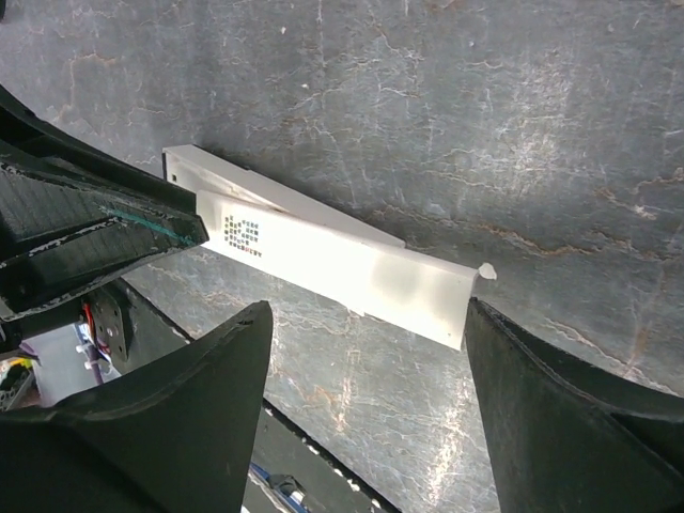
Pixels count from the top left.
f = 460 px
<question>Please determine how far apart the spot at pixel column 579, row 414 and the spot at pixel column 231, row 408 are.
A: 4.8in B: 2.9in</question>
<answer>B</answer>
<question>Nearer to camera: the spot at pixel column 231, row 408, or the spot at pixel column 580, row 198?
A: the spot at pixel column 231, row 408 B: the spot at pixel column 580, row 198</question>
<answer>A</answer>
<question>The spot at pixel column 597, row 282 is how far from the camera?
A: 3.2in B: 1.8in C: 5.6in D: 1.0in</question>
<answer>C</answer>
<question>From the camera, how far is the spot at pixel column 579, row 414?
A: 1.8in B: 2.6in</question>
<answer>B</answer>
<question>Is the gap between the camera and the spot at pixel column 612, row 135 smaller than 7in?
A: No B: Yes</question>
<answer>B</answer>
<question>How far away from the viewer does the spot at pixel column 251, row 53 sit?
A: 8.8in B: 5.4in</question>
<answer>A</answer>
